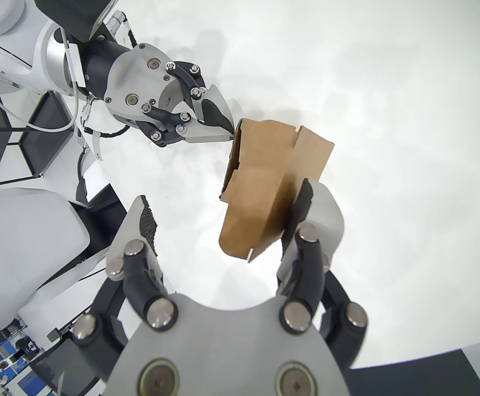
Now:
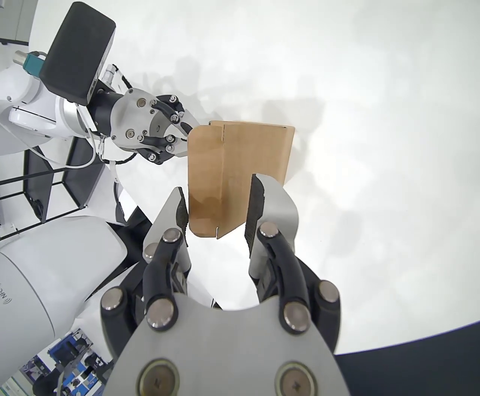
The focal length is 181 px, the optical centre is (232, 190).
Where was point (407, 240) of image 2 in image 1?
[400, 272]
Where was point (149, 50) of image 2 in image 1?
[168, 12]
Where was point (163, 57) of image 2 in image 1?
[184, 24]
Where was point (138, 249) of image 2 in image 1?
[101, 238]
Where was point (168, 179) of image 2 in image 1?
[161, 167]
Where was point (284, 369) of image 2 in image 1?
on the gripper
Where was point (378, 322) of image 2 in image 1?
hidden
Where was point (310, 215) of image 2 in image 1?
hidden
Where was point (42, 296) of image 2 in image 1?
out of view
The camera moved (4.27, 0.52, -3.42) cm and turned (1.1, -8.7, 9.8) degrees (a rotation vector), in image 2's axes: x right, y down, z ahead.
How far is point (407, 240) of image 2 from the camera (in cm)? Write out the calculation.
Same point in image 1: (400, 272)
Lens distortion: too large to triangulate
Depth by eye ≈ 21.2 cm
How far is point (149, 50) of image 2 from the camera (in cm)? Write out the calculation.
Same point in image 1: (168, 12)
Lens distortion: too large to triangulate
Depth by eye ≈ 27.1 cm
